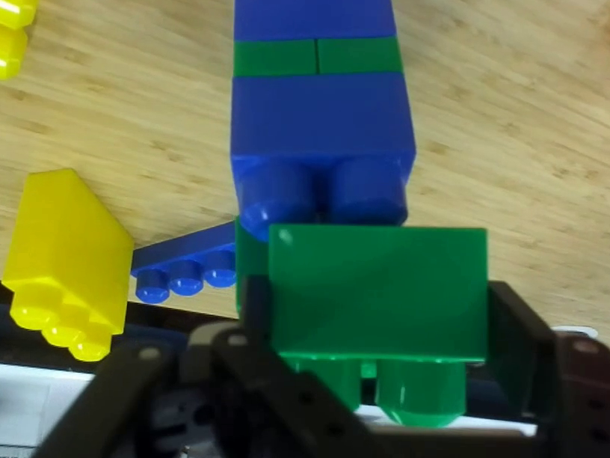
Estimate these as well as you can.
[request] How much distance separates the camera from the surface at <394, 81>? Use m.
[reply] Its depth is about 0.204m.
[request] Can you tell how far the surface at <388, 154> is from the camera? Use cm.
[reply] 19.0cm, roughly.
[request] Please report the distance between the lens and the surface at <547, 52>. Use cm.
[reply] Approximately 27.6cm.
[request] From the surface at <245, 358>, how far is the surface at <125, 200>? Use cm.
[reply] ~28.2cm
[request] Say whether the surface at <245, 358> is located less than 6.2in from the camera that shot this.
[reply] Yes.
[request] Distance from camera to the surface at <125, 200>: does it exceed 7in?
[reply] Yes.
